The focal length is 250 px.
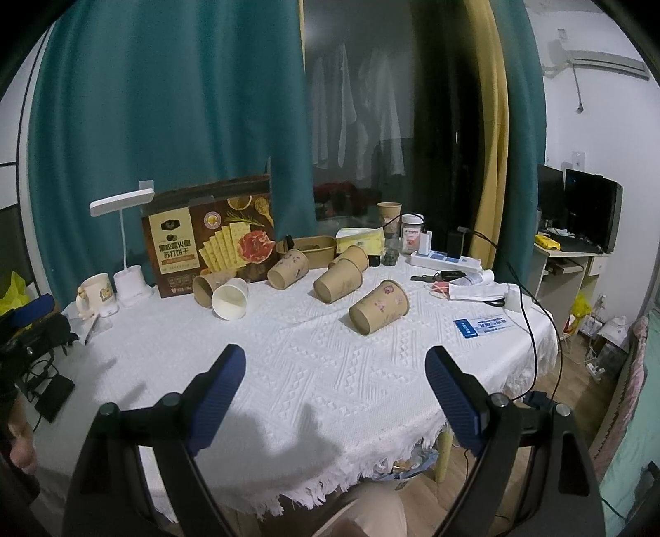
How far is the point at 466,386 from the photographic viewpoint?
0.08m

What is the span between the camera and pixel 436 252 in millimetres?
670

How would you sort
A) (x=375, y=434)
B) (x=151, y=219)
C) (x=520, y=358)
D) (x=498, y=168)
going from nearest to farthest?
1. (x=375, y=434)
2. (x=520, y=358)
3. (x=151, y=219)
4. (x=498, y=168)

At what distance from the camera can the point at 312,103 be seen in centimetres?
87.4

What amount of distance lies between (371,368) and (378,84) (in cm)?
137.9

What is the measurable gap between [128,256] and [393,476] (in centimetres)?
95.2

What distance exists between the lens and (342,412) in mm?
276

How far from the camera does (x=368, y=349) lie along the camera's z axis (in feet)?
1.25

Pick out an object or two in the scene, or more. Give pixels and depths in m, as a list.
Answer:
- flowered brown cup (378, 306): 0.397 m
- bench (330, 371): 0.342 m

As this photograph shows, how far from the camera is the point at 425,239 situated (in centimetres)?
64.1

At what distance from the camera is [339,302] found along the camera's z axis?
0.52 meters

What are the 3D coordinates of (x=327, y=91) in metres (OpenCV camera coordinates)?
(-0.027, -0.825, 0.905)

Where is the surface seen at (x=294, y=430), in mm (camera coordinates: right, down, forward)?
(-46, 178, 254)

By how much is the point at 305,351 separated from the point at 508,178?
1041 mm

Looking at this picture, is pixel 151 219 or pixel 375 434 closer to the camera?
pixel 375 434

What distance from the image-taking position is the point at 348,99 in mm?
1006

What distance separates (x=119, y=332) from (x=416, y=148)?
145.3 centimetres

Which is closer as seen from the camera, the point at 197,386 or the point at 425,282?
the point at 197,386
